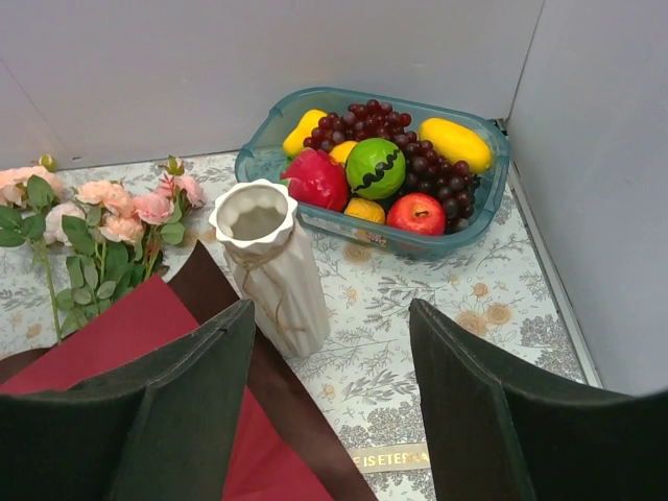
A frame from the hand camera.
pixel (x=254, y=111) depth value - 69.2 cm.
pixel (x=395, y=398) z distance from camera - 47.1 cm.
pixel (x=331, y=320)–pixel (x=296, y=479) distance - 19.7 cm.
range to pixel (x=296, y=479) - 38.5 cm.
